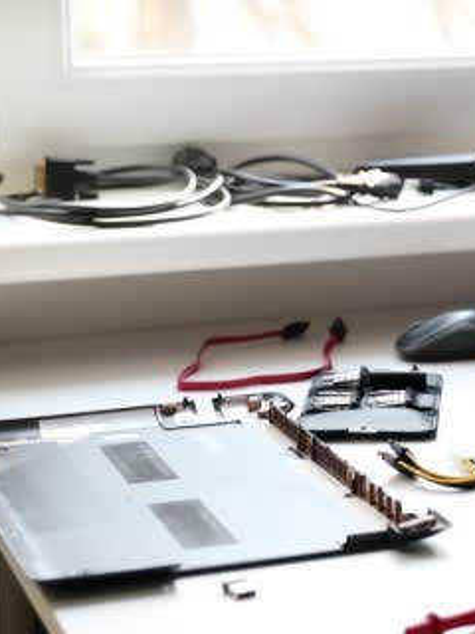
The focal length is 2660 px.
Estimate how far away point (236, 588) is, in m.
1.863
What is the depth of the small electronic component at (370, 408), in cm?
225.5
